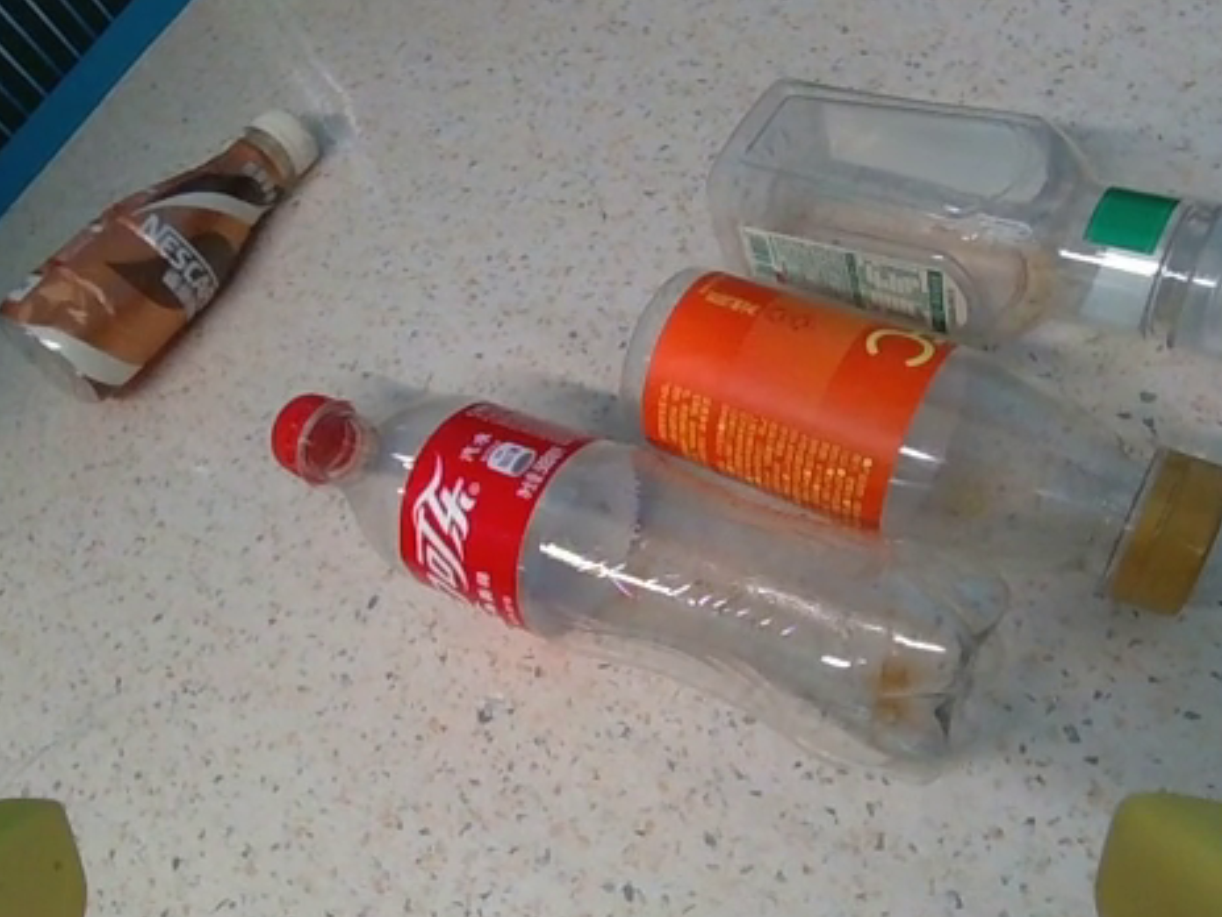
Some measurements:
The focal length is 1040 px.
<question>To bring the red-label bottle near x=646, y=565 horizontally closer to the small brown bottle near x=159, y=272, is moving it rightward in the image the wrong way?</question>
<answer>Yes</answer>
<question>To carry the small brown bottle near x=159, y=272 over to the orange-label bottle near x=857, y=417, should the arm head toward the left side of the frame?</question>
<answer>No</answer>
<question>Suppose the wrist-camera picture is spun 180 degrees. Of the small brown bottle near x=159, y=272 or the orange-label bottle near x=857, y=417, which ends up closer to the image's bottom?</question>
<answer>The small brown bottle</answer>
<question>After a left-right flip of the image, is the red-label bottle near x=646, y=565 to the left or right of the orange-label bottle near x=857, y=417?</question>
<answer>Right</answer>
